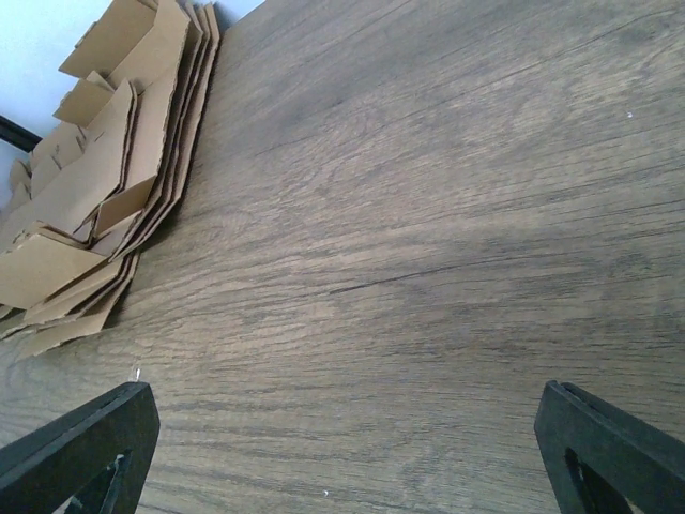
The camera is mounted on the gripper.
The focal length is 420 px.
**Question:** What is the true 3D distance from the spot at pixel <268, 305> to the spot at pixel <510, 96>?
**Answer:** 7.4 in or so.

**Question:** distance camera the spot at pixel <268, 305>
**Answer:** About 10.6 in.

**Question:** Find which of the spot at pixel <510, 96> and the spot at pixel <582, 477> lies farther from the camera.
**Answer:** The farther one is the spot at pixel <510, 96>.

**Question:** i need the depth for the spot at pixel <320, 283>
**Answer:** Roughly 9.8 in.

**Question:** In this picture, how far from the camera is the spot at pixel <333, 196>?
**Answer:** It's 10.8 in away.

